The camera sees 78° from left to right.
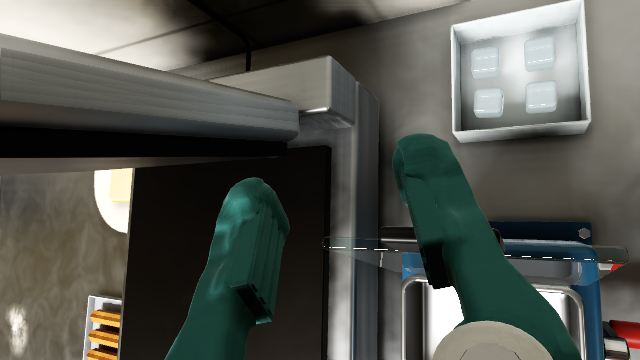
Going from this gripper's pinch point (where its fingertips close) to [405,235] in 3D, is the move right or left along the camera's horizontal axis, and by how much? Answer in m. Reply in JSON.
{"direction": "right", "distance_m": 0.024}

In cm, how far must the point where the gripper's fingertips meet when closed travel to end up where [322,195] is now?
31.7

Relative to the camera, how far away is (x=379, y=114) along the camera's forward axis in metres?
0.54

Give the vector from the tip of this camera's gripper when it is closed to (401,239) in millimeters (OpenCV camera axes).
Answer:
(23, 18, 14)

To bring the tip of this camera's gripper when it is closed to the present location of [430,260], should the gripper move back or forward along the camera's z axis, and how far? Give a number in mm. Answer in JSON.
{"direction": "back", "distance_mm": 36}

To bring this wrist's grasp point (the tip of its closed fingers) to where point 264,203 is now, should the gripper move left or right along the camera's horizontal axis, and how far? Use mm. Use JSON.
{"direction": "left", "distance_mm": 22}

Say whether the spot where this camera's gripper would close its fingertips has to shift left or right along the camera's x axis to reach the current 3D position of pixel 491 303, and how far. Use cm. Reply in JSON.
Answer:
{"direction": "right", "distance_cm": 2.4}

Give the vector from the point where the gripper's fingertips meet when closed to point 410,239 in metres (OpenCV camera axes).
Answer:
(0.026, 0.018, 0.013)

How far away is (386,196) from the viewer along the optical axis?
0.53 meters

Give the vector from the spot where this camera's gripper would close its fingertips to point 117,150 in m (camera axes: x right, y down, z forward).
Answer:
(-0.116, -0.019, 0.095)

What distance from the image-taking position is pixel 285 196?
1.515 ft

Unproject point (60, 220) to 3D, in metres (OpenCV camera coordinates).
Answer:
(-0.561, 0.088, 0.860)

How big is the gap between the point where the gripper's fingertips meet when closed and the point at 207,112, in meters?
0.17

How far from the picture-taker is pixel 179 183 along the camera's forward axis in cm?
54.4

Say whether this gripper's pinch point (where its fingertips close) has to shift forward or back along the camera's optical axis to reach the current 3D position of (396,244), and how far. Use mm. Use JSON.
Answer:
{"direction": "forward", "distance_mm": 19}

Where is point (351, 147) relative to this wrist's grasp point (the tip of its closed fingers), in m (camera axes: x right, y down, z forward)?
(0.030, -0.039, 0.324)

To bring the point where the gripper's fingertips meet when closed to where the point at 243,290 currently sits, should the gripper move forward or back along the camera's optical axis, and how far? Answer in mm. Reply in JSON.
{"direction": "back", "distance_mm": 30}
